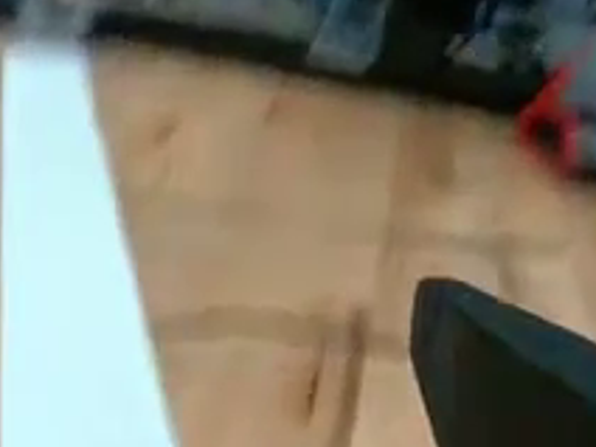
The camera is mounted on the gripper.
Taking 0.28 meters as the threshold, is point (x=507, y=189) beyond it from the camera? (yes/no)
yes
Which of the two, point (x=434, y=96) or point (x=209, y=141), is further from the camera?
point (x=434, y=96)
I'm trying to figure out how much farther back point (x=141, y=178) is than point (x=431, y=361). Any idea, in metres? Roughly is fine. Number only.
0.41
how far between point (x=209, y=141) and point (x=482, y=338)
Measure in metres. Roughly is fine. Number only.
0.49
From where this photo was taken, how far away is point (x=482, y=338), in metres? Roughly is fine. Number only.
0.10
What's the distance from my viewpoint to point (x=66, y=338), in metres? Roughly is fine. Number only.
0.30
